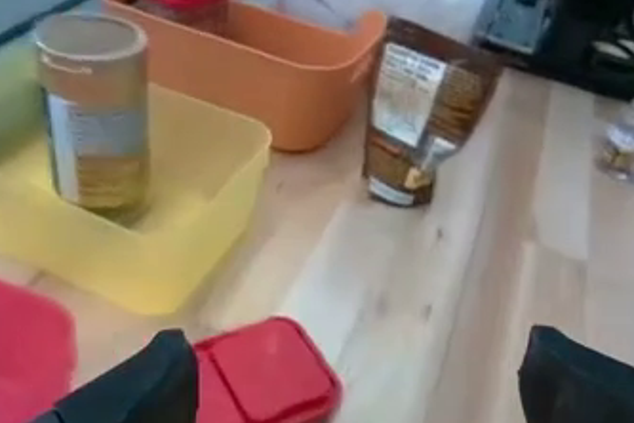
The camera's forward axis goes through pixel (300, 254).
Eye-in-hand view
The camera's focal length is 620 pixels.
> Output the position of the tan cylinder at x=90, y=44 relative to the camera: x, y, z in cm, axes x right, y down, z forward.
-11.4, -11.4, 33.4
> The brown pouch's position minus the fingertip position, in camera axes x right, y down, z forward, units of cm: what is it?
7.8, -13.5, 29.0
